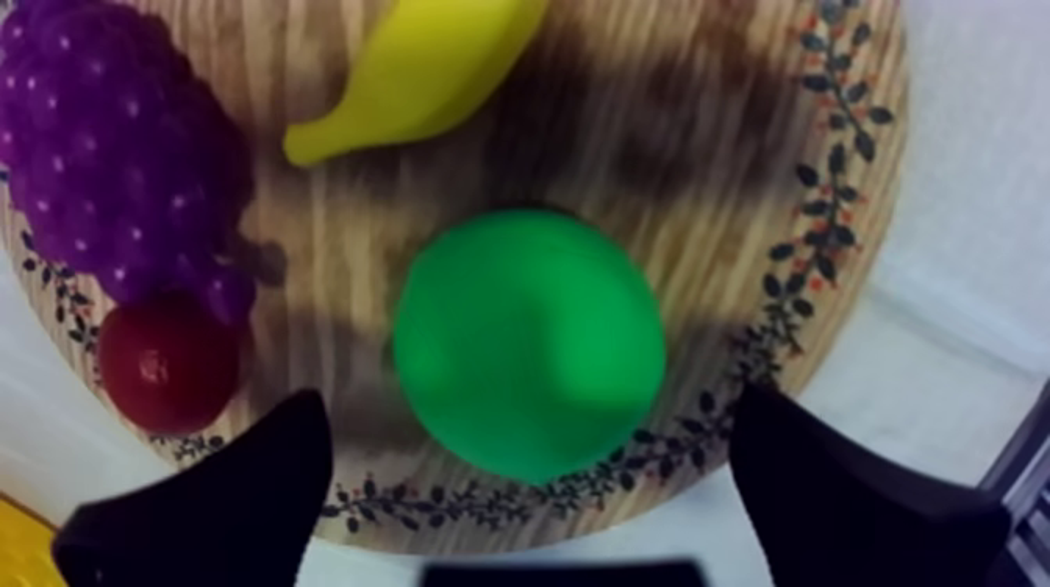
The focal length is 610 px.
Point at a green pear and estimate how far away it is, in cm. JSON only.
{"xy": [528, 344], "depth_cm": 13.6}
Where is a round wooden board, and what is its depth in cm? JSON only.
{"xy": [713, 147], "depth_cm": 16.9}
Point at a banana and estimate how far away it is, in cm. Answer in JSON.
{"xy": [417, 72], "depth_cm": 14.2}
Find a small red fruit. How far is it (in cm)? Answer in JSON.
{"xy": [169, 362], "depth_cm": 15.7}
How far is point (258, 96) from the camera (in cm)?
16.9
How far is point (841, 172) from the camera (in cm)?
16.4
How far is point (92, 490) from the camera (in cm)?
23.9
